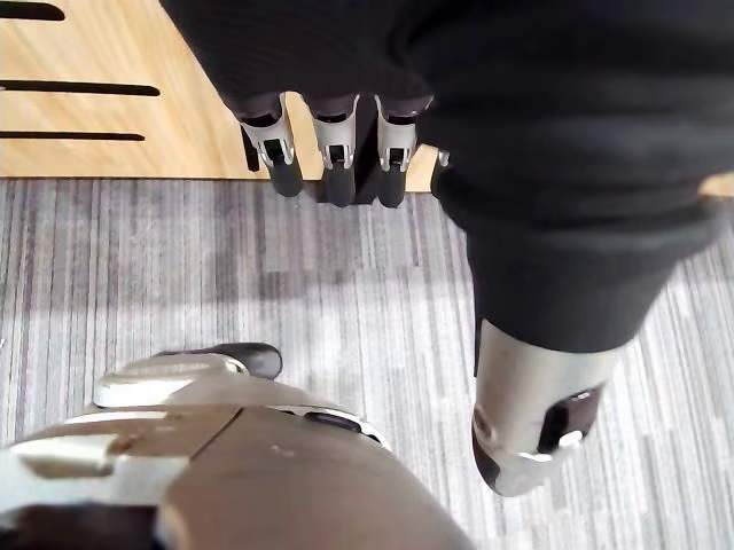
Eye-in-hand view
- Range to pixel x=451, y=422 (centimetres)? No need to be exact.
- 65 centimetres
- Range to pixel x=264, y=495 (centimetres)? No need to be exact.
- 11 centimetres
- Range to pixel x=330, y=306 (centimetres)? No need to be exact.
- 63 centimetres
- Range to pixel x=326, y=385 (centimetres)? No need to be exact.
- 61 centimetres
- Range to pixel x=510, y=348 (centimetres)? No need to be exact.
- 8 centimetres
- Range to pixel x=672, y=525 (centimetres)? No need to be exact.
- 72 centimetres
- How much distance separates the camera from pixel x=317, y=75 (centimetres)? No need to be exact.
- 8 centimetres
